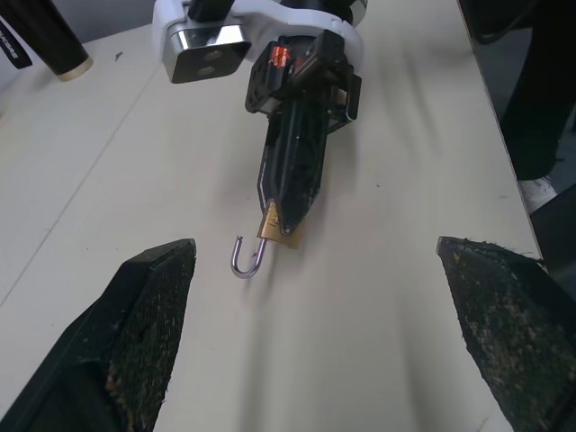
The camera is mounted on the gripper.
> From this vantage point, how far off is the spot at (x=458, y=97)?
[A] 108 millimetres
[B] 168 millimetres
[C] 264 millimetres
[C]
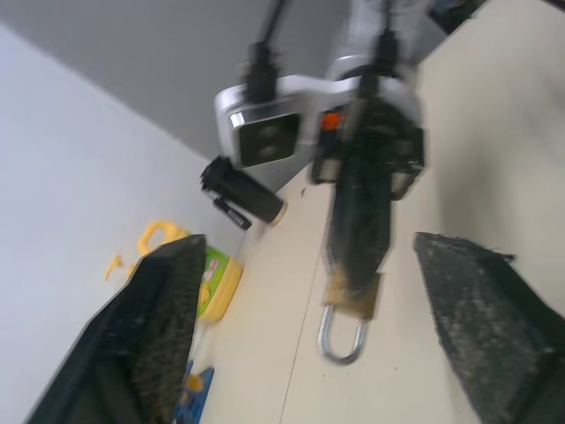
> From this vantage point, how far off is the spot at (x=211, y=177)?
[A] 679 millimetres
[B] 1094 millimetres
[A]
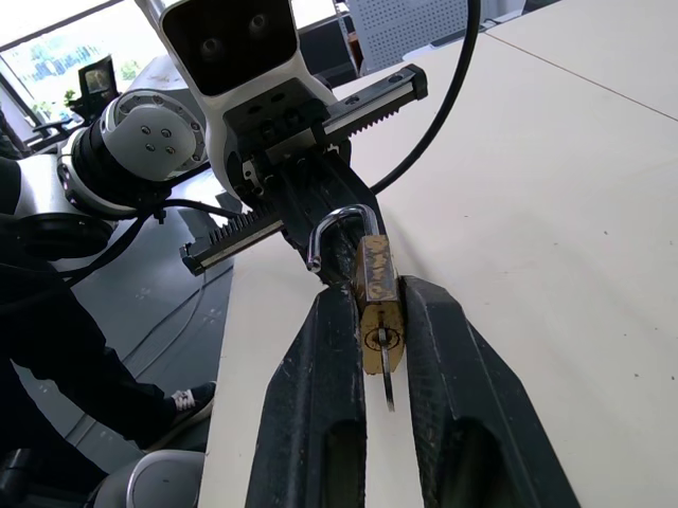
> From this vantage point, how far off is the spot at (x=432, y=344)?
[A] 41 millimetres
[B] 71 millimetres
[B]
